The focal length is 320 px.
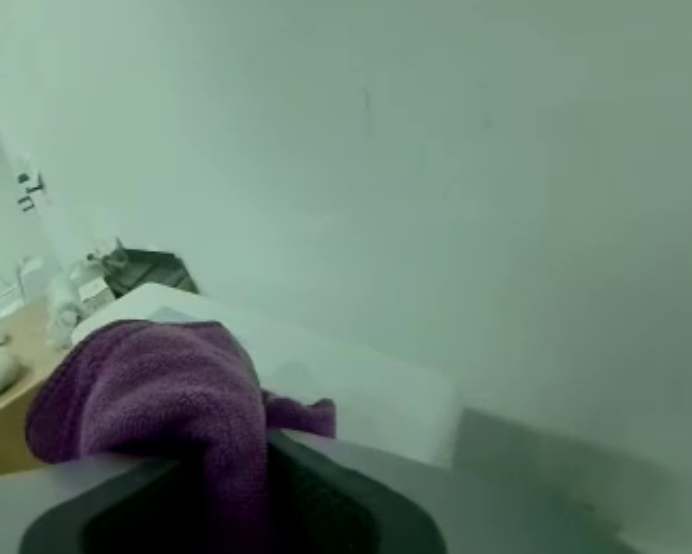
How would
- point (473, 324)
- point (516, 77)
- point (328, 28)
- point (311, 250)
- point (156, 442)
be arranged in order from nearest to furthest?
point (156, 442), point (516, 77), point (328, 28), point (473, 324), point (311, 250)

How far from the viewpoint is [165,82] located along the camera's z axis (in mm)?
292

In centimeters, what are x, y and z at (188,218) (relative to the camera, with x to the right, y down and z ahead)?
(-22.0, -8.6, 41.1)

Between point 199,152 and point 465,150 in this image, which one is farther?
point 199,152

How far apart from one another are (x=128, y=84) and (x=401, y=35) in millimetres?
382

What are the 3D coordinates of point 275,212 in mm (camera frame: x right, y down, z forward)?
(-67, -65, 307)

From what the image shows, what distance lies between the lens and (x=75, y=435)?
77mm

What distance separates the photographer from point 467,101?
175mm

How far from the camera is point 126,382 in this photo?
0.080m

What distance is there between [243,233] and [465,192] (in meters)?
0.245

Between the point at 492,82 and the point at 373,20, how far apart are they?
80mm

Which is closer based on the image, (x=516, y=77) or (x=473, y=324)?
(x=516, y=77)

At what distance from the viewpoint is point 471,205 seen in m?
0.206

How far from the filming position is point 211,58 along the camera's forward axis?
9.64 inches

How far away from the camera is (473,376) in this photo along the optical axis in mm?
268

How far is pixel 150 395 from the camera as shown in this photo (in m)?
0.078

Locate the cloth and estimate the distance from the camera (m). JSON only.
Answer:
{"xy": [154, 382], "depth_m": 0.082}
